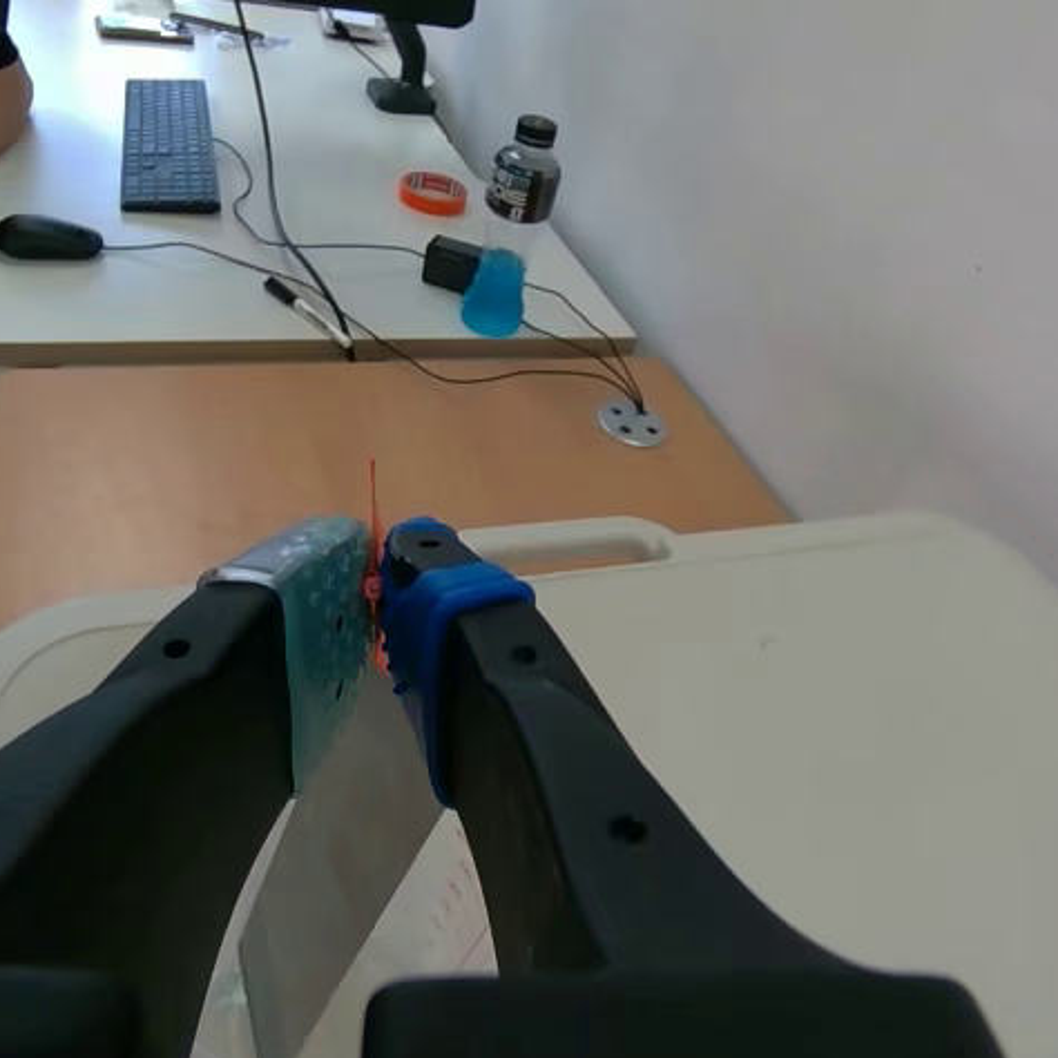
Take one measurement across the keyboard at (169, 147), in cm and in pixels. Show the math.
True span ≈ 11.0 cm
Opposite edges: (123, 147), (213, 147)
Apparent span = 213 - 123 = 90 px
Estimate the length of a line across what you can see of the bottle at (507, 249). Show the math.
True span ≈ 22.6 cm
Opposite edges: (486, 336), (541, 117)
Apparent span = √((541 - 486)² + (336 - 117)²) = 226 px
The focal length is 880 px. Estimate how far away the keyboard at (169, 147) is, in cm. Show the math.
Distance = focal length × true span / apparent span = 880 × 11.0 / 90 = 107.6 cm
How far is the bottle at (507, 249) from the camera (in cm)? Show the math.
Distance = focal length × true span / apparent span = 880 × 22.6 / 226 = 88.0 cm
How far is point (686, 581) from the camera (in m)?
0.418
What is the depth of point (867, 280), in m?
0.736
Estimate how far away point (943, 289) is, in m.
0.671
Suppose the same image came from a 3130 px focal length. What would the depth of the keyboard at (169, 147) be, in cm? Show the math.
Distance = focal length × true span / apparent span = 3130 × 11.0 / 90 = 382.6 cm
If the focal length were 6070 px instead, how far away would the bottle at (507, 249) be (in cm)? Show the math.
Distance = focal length × true span / apparent span = 6070 × 22.6 / 226 = 607.0 cm
